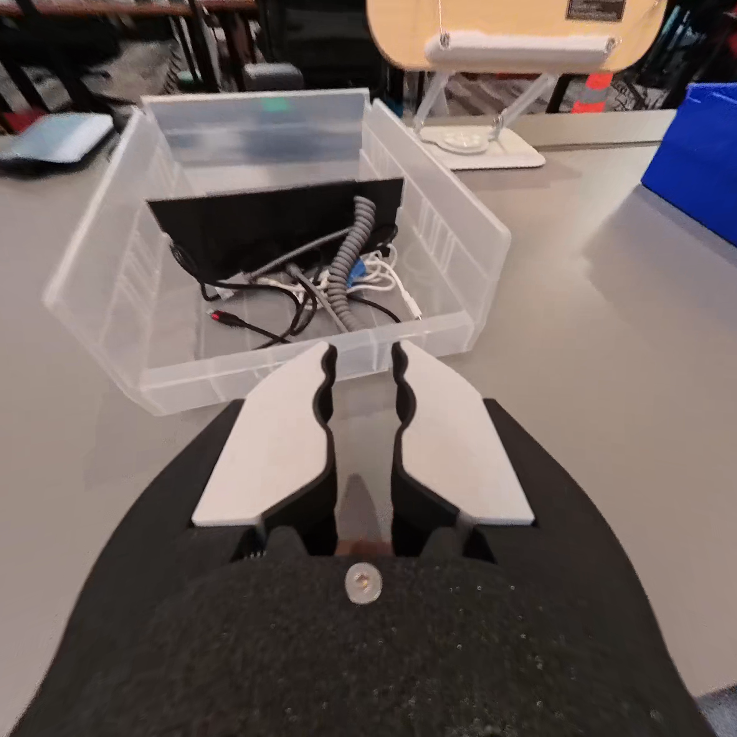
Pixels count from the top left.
[request] Depth reading at the spot at pixel (229, 441)?
[reply] 7.9 cm.
[request] Give the depth of the spot at pixel (550, 84) relative to the camera.
[reply] 40.2 cm.
[request] Quick one: depth of the spot at pixel (450, 113)?
[reply] 268.7 cm.
[request] farther from camera: the spot at pixel (20, 25) or the spot at pixel (133, 238)?
[reply] The spot at pixel (20, 25).
[request] Give me the depth of the spot at pixel (456, 33).
[reply] 31.8 cm.
